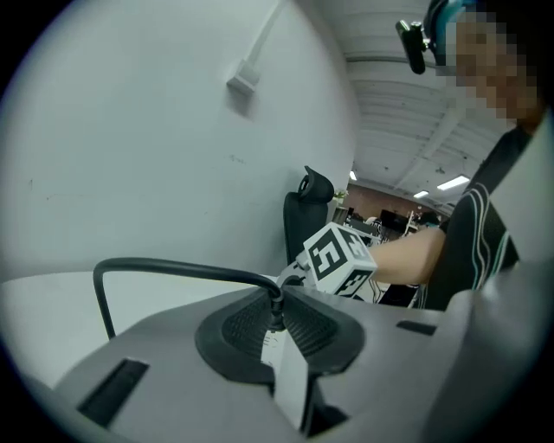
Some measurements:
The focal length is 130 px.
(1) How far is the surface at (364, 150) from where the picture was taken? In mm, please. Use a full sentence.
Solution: Measured from the camera, the surface at (364, 150) is 2531 mm away.
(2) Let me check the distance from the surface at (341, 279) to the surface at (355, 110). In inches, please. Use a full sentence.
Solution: The distance from the surface at (341, 279) to the surface at (355, 110) is 82.4 in.
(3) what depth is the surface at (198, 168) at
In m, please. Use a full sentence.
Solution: The surface at (198, 168) sits 0.324 m from the camera.
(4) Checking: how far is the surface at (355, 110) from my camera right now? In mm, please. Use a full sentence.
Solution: The surface at (355, 110) is at a depth of 1236 mm.
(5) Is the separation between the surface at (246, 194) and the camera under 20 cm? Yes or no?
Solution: no
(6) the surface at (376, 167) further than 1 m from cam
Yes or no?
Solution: yes
